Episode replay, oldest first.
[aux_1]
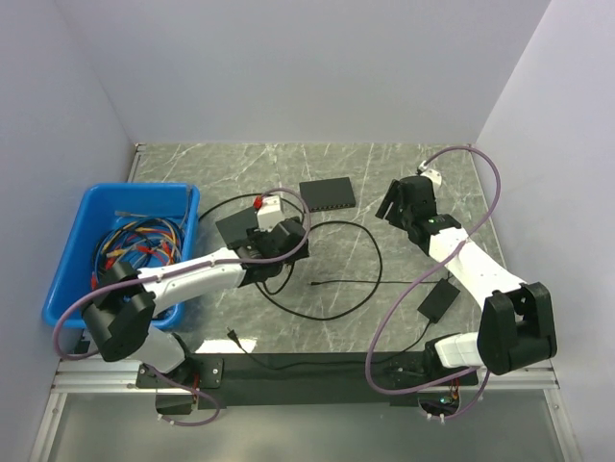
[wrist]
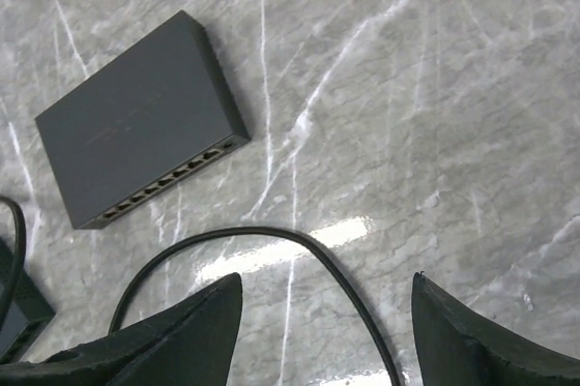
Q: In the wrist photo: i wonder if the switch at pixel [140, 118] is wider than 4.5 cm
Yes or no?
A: Yes.
